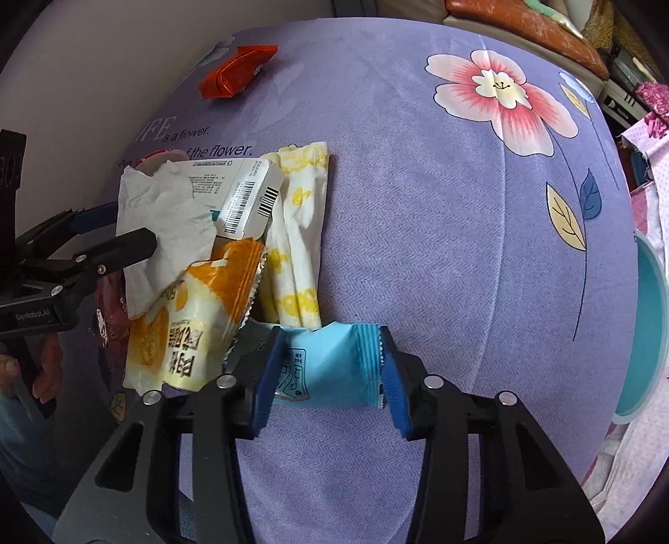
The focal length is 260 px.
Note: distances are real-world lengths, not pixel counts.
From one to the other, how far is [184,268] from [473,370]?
171mm

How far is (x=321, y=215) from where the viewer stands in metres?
0.16

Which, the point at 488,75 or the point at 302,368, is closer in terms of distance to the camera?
the point at 302,368

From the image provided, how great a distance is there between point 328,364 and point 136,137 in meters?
0.41

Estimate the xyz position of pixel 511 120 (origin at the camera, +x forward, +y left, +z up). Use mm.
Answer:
(152, -156, 129)

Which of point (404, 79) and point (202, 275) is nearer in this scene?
point (202, 275)

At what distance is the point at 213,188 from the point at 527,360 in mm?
234

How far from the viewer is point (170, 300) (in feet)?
0.41

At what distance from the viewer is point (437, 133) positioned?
0.16 metres

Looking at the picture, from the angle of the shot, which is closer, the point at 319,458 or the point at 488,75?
the point at 319,458

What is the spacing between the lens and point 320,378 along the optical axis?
10.5 centimetres

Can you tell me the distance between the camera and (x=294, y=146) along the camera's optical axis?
18.6cm

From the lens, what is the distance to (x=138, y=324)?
14.0 cm

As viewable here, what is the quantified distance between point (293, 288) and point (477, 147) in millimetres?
165

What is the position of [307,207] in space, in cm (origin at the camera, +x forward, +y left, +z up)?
(15.4, 1.4, 3.8)

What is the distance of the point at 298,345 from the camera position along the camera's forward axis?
0.361ft

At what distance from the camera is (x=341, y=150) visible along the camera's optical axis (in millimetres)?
176

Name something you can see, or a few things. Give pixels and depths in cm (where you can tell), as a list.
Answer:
- purple flower-printed cloth (418, 209): 15.2 cm
- turquoise round bin (648, 335)
- light-blue crimped-edge wrapper (330, 368): 10.5 cm
- orange-and-white snack wrapper (188, 327): 10.9 cm
- yellow-patterned white packet (299, 251): 14.1 cm
- white printed barcode carton (247, 197): 15.2 cm
